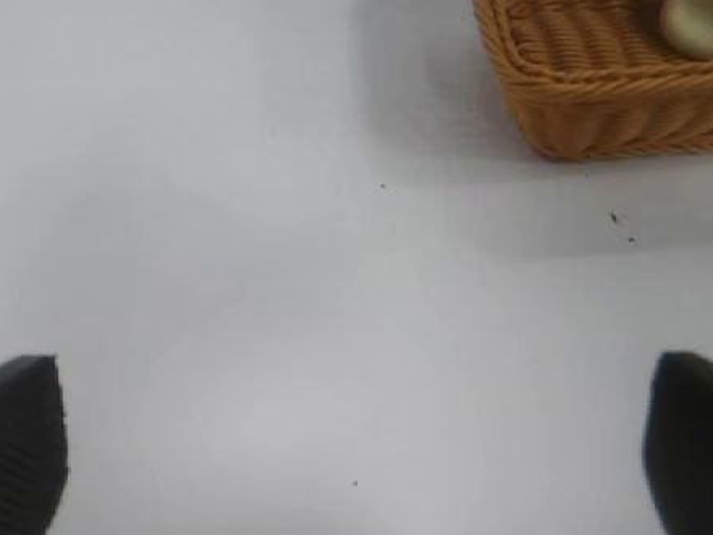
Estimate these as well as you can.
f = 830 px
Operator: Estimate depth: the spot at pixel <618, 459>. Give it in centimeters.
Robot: 34.8
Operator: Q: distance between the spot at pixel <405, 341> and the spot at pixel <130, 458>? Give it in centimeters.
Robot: 12.8
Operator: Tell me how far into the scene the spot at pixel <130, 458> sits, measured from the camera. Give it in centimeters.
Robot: 35.4
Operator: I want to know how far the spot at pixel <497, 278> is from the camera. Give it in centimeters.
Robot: 40.0
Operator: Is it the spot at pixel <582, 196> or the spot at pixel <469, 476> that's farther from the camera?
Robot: spot at pixel <582, 196>
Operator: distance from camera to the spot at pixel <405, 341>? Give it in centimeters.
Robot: 38.1
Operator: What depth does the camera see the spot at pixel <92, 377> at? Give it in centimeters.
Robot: 37.6
